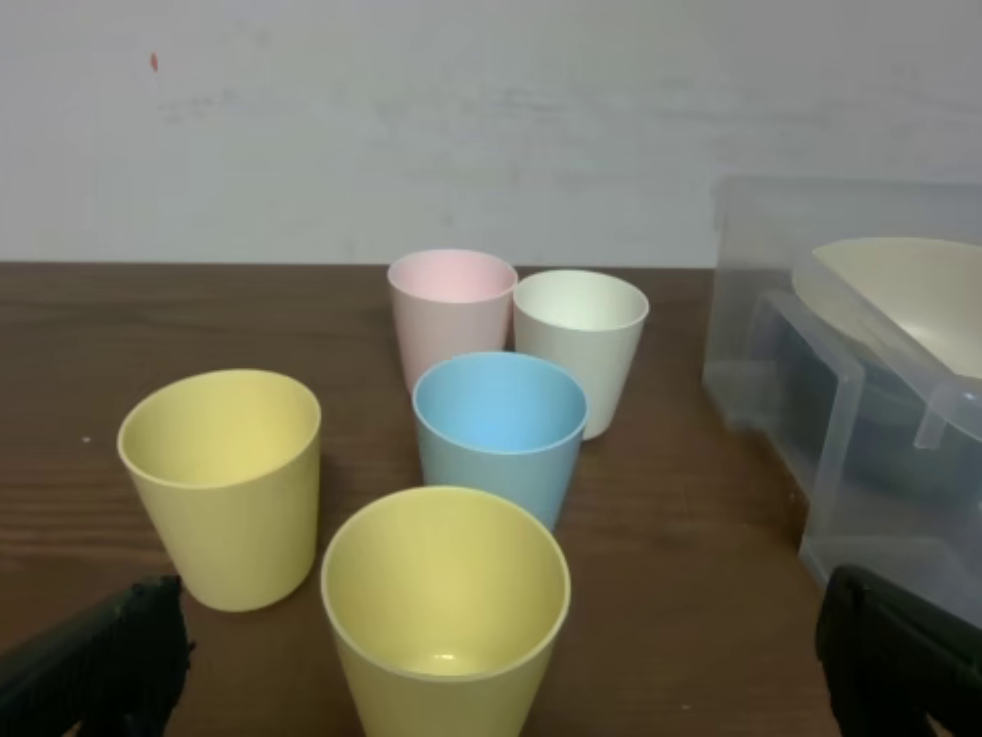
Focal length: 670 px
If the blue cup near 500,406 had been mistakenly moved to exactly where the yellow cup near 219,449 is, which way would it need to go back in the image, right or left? right
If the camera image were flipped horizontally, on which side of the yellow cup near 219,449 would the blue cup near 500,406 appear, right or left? left
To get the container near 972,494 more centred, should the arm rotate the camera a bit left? no
